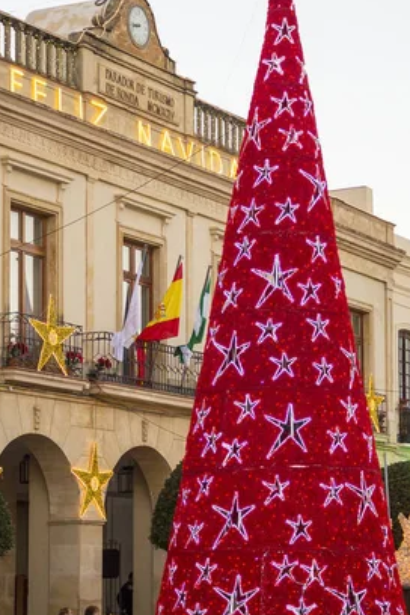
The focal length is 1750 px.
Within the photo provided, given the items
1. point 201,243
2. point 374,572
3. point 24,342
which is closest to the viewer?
point 374,572

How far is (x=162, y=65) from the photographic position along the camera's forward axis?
31.0 m

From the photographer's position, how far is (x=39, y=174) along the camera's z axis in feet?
90.5

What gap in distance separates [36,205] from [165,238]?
3.91 meters

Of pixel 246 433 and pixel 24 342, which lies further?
pixel 24 342

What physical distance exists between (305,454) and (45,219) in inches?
522

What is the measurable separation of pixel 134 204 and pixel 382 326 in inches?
413

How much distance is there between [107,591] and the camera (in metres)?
34.2

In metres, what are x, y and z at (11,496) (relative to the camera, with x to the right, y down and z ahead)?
(-3.58, 3.49, 32.44)

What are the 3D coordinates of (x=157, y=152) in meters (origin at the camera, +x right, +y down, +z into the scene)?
(-0.82, -2.68, 30.39)

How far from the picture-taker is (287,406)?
1575 centimetres

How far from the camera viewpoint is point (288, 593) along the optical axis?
1523 centimetres

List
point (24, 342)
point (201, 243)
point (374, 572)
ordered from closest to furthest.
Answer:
point (374, 572), point (24, 342), point (201, 243)

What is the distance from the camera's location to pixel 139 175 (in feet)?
98.8

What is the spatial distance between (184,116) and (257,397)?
16319mm

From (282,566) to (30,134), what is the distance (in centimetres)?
1350

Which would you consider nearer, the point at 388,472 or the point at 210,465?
the point at 210,465

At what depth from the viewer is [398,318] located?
39.8 m

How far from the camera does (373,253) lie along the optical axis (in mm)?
38632

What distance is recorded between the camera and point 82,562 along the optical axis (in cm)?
2769

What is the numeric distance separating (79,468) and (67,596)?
6.63 ft

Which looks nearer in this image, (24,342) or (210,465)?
(210,465)

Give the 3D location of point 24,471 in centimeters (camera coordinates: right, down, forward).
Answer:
(-332, 302, 3240)
